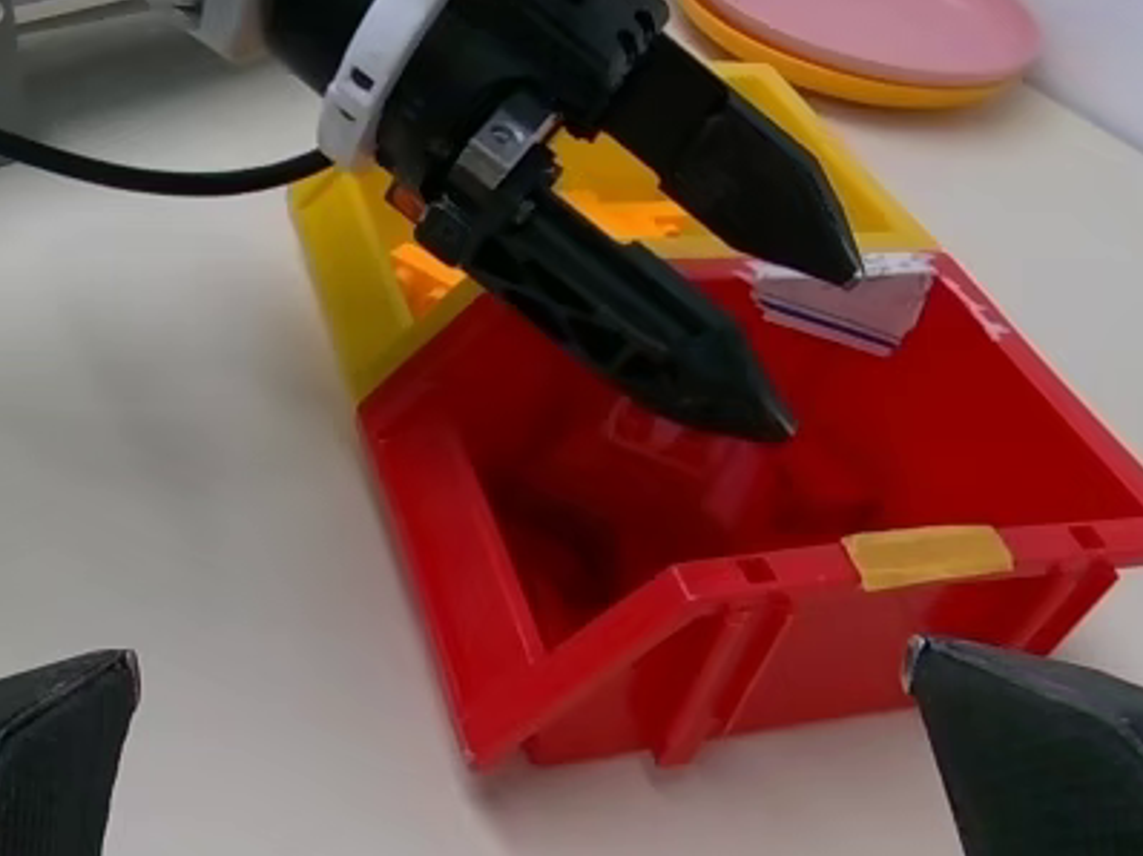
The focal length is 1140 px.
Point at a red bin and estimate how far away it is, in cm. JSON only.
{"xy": [644, 636], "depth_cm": 22.3}
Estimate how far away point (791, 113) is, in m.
0.369
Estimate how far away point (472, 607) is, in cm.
26.5
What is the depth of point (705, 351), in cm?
22.3
